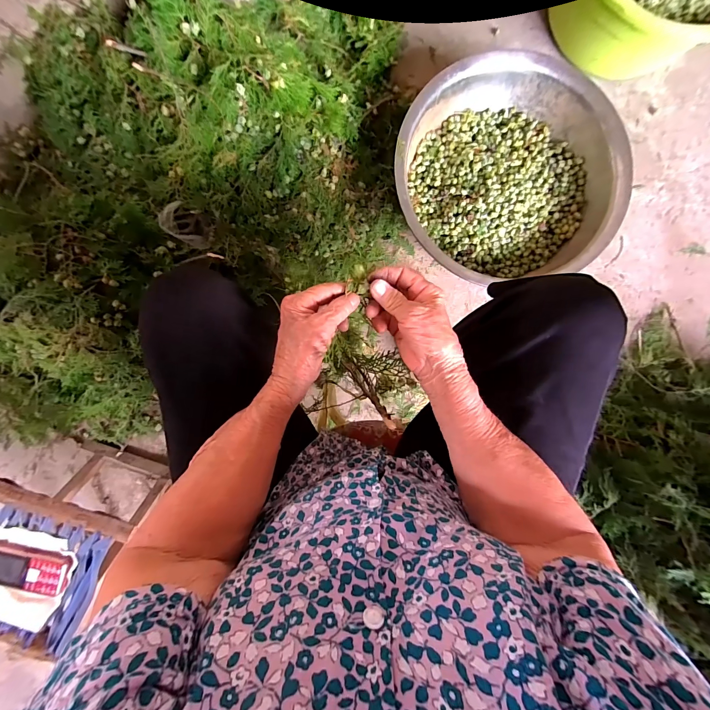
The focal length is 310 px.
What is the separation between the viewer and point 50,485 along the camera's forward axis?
0.686 m

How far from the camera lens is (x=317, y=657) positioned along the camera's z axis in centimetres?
17.2

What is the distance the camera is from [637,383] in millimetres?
715

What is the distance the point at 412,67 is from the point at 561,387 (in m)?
0.811

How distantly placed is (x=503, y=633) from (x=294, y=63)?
0.863 m

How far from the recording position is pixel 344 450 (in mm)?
424

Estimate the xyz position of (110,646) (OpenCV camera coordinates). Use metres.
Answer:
(-0.131, 0.156, 0.166)

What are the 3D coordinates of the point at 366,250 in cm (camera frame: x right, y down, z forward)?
(2.8, -23.9, 71.6)

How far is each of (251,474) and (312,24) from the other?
3.002 ft

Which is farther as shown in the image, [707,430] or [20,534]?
[707,430]

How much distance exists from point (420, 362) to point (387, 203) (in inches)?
20.45

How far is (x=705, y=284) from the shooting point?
28.83 inches

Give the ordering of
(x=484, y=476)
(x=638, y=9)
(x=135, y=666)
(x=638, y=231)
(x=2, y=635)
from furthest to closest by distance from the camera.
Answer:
(x=638, y=231)
(x=638, y=9)
(x=2, y=635)
(x=484, y=476)
(x=135, y=666)

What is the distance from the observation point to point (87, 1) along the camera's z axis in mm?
526

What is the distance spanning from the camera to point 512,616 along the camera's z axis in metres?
0.172

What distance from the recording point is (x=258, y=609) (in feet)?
0.625

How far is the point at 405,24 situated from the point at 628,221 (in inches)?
26.81

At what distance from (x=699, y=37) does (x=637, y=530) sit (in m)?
0.986

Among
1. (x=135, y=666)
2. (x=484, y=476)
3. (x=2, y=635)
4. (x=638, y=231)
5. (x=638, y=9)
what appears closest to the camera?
(x=135, y=666)

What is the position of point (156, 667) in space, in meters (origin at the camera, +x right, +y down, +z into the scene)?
(-0.102, 0.160, 0.160)

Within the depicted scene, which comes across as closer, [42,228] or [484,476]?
[484,476]

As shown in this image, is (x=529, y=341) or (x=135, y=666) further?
(x=529, y=341)

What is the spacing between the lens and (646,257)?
2.406 feet
